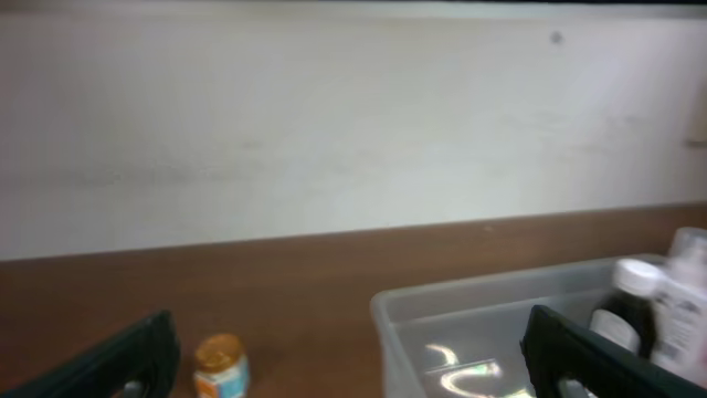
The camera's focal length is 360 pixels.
Q: In a horizontally flipped copy of this photo, which side of the gold lid would the white cap seen at (636, 275) be on: right or left?
A: left
Q: Approaching the white cap seen at (636, 275) to sweep it over to the gold lid: come at it from the left or right, in camera terms?
A: right
Q: Which of the gold lid or the white cap seen at (636, 275) leaves more empty space between itself and the bottom of the image?
A: the white cap
